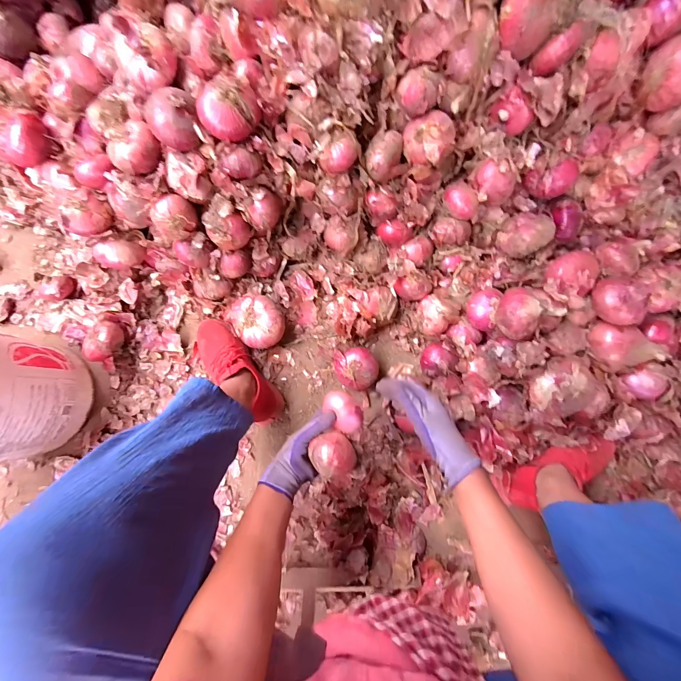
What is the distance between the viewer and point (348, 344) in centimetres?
66.3

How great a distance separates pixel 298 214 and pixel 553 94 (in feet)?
1.531

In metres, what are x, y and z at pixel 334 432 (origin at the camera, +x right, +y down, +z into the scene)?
(-0.008, 0.130, 0.442)

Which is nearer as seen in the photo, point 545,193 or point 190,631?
point 190,631

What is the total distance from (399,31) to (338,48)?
10.8 centimetres

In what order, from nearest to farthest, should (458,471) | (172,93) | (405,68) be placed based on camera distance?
(458,471) < (172,93) < (405,68)

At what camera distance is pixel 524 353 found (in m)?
0.549

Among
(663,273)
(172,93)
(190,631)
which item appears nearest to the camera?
(190,631)

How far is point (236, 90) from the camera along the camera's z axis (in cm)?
45.5

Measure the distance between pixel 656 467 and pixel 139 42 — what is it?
119.5cm

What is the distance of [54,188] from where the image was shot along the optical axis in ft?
2.034

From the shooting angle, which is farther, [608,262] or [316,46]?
[608,262]

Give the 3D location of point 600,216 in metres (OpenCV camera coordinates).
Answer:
(0.507, -0.242, 0.607)

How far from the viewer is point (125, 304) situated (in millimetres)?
655

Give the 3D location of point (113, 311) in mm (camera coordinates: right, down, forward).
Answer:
(-469, -60, 643)

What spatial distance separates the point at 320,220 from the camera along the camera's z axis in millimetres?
614

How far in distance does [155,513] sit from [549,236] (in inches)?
28.34

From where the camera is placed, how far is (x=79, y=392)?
2.077 ft

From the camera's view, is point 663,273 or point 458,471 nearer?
point 458,471

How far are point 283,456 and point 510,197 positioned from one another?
63.8cm

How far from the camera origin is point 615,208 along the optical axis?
0.605m

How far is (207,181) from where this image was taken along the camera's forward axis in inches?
20.50

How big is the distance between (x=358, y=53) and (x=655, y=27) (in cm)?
47.6
